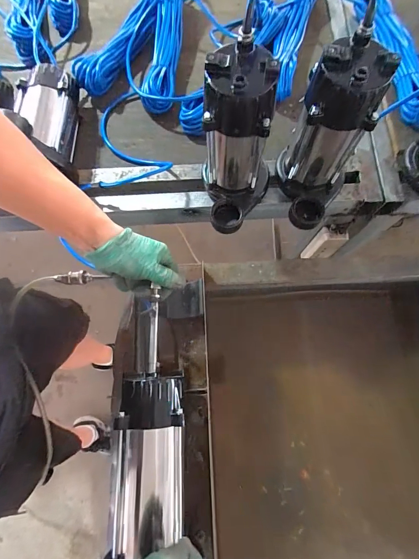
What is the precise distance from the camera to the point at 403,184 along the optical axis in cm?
54.9

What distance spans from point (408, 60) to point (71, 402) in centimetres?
151.5

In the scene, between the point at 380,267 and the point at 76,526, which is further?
the point at 76,526

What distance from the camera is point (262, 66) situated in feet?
1.089

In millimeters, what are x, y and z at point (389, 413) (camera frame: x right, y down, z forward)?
(386, 285, 662)

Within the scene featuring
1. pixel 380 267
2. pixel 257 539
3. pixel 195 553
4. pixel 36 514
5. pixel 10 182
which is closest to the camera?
pixel 195 553

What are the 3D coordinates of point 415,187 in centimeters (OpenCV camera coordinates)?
(37.6, -16.9, 54.2)

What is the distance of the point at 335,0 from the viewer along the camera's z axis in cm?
66.8

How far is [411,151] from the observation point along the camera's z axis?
0.551 m

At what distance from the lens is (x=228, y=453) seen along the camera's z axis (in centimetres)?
69.3

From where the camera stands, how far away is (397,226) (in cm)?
140.8

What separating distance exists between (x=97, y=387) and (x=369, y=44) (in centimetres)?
137.7

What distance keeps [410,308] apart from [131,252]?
60.2 cm

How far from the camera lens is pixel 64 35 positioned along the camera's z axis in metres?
0.671

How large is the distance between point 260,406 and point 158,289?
0.446 meters

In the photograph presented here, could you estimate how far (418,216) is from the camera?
4.455ft

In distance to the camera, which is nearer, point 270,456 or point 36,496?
point 270,456

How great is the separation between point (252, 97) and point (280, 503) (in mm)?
720

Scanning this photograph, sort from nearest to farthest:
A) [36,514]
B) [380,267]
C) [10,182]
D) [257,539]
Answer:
1. [10,182]
2. [380,267]
3. [257,539]
4. [36,514]

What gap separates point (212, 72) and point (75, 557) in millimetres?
1548

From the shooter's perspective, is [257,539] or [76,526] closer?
[257,539]

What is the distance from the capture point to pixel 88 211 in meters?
0.386

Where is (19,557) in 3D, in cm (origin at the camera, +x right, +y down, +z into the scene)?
(-68.1, 99.0, 114.5)
